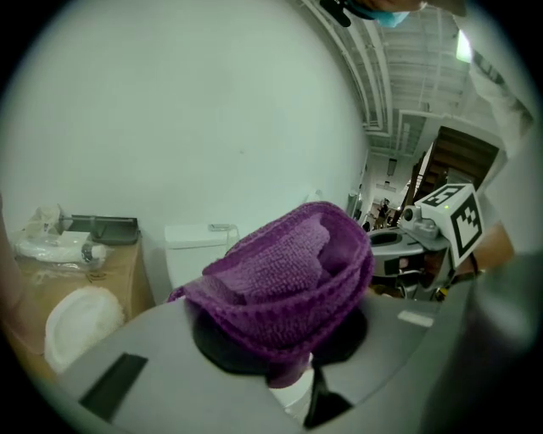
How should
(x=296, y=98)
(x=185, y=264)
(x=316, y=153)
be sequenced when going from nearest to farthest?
(x=185, y=264)
(x=296, y=98)
(x=316, y=153)

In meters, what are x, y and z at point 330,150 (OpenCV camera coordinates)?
(0.602, -0.678, 1.174)

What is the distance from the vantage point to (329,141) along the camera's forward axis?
1114 millimetres

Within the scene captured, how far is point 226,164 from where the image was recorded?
1.818ft

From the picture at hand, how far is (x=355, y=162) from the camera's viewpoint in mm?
1895

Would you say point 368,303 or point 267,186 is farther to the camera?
point 267,186

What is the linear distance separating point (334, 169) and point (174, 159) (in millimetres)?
1501

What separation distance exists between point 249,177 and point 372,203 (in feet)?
16.548

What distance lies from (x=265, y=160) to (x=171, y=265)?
659 millimetres

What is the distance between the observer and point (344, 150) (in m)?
1.424

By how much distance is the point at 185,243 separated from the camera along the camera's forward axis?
0.327 metres

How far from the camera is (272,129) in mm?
657

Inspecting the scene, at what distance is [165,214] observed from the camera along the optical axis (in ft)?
1.430

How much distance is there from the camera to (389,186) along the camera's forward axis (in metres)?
3.356

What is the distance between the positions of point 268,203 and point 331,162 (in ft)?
3.073

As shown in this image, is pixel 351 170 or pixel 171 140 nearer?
pixel 171 140

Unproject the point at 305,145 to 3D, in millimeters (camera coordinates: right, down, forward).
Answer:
(257, -541, 890)

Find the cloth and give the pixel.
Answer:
[288,274]
